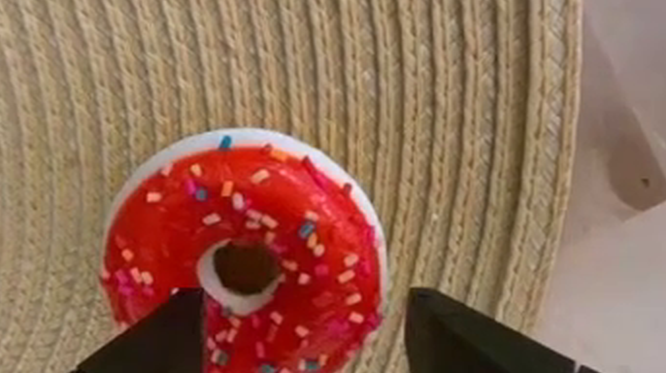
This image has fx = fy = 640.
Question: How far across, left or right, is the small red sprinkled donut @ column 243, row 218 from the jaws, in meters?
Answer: Left 0.013 meters.

